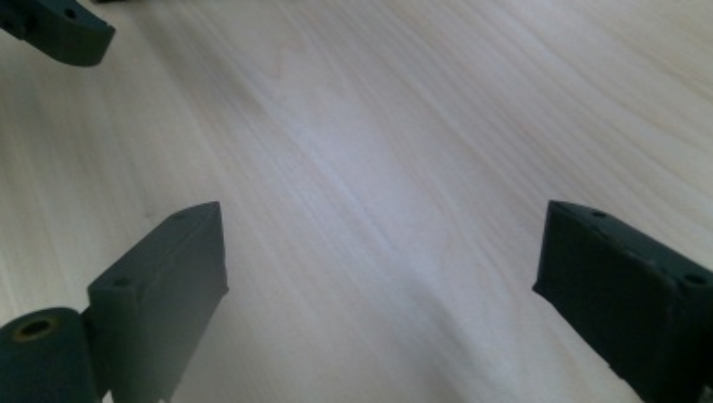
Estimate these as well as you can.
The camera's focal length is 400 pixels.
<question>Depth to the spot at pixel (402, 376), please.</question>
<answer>15cm.</answer>
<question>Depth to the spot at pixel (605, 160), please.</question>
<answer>19cm.</answer>
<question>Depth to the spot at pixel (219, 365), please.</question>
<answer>15cm.</answer>
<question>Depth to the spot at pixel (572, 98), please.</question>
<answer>20cm.</answer>
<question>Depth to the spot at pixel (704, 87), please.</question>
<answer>20cm.</answer>
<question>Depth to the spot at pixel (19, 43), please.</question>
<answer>23cm.</answer>
